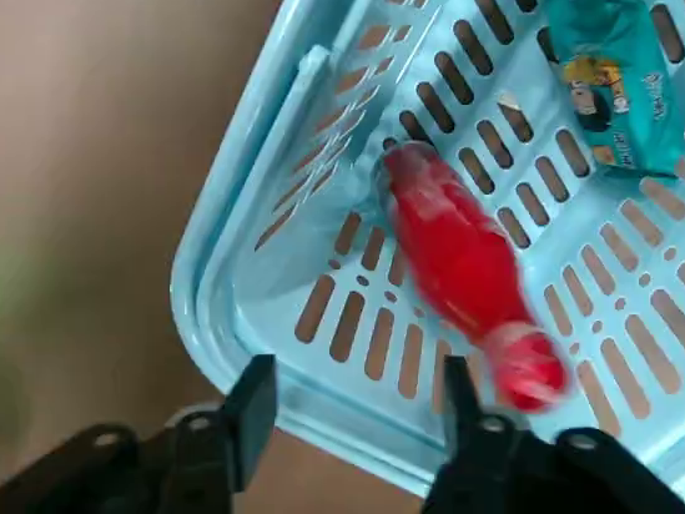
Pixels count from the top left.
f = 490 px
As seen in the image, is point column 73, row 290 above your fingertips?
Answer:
Yes.
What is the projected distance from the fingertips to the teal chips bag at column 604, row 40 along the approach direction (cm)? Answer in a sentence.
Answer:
The along-axis distance from the fingertips to the teal chips bag works out to 11.9 centimeters.
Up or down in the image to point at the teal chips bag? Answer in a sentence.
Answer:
Pointing the TCP at the teal chips bag means moving it in the image up.
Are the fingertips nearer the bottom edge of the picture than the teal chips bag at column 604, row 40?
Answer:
Yes.
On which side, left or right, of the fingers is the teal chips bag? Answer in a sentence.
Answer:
The side of the gripper that the teal chips bag is on is the right.
